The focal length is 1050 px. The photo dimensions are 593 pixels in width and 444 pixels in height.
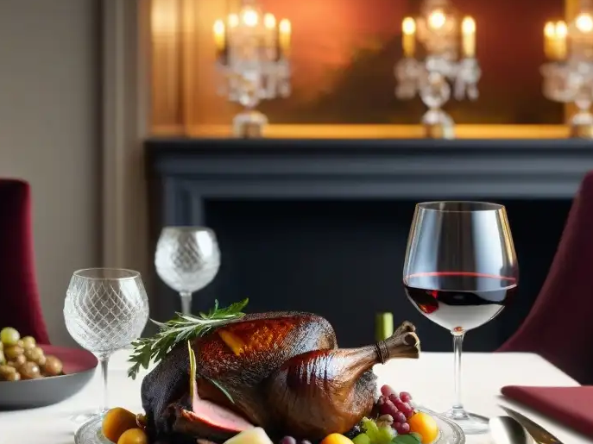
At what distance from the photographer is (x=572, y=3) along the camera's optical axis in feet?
12.4

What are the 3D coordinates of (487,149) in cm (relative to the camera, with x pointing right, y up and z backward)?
(62, 24, -344)

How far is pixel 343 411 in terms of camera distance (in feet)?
2.98

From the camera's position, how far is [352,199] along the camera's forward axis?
3496 mm

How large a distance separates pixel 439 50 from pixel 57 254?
1.48m

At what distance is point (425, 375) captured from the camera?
1389mm

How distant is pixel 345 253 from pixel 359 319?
24cm

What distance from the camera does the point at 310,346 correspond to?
0.97 meters

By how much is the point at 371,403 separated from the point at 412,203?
2778mm

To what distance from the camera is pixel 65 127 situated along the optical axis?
354 cm

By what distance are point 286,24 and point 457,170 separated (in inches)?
30.4

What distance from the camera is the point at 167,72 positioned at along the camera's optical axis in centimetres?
364

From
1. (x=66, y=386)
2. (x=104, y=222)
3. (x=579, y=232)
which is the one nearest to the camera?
(x=66, y=386)

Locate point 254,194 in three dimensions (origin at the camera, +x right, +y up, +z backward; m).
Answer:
(-0.14, 0.09, -3.45)

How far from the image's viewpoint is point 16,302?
207cm

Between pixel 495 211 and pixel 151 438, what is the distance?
0.41 m

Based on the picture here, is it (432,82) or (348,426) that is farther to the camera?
(432,82)

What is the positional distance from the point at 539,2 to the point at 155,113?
1419 mm

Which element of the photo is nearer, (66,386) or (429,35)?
(66,386)

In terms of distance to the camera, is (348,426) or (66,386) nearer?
(348,426)

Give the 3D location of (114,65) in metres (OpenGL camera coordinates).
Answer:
(-0.61, 0.52, -3.49)

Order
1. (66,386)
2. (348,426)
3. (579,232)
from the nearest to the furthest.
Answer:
1. (348,426)
2. (66,386)
3. (579,232)

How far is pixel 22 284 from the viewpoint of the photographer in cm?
208
